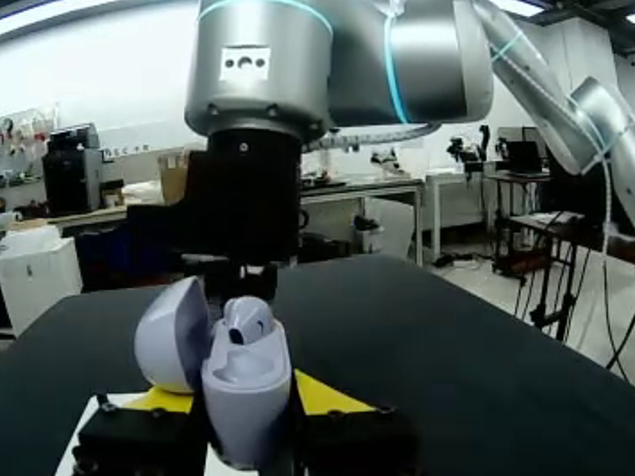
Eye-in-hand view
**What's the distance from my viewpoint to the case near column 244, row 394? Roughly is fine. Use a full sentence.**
The picture puts the case near column 244, row 394 at a depth of 90 millimeters.

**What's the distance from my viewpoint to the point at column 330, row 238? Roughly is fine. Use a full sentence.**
The picture puts the point at column 330, row 238 at a depth of 3328 millimeters.

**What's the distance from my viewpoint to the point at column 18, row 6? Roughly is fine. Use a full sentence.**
The picture puts the point at column 18, row 6 at a depth of 1866 millimeters.

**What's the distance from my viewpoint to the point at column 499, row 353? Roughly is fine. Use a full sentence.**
The picture puts the point at column 499, row 353 at a depth of 373 millimeters.

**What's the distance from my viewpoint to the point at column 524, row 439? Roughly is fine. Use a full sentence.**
The picture puts the point at column 524, row 439 at a depth of 242 millimeters.

